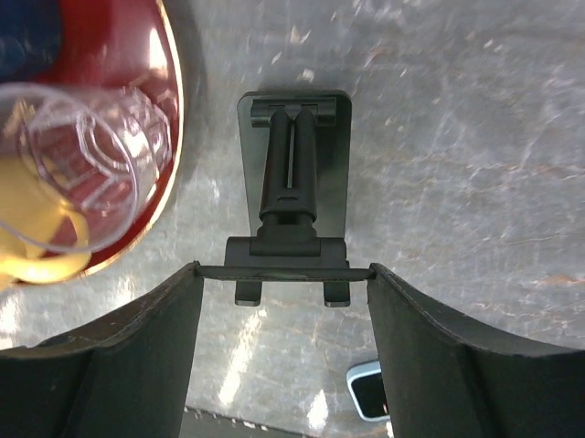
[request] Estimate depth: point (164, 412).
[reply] 10 cm.
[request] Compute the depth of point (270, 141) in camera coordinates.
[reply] It's roughly 19 cm from the lens.
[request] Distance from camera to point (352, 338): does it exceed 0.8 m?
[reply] No.
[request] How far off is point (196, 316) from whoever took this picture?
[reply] The camera is 13 cm from point (196, 316).
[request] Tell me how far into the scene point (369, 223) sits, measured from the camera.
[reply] Looks like 28 cm.
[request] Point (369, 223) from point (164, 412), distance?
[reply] I'd say 22 cm.
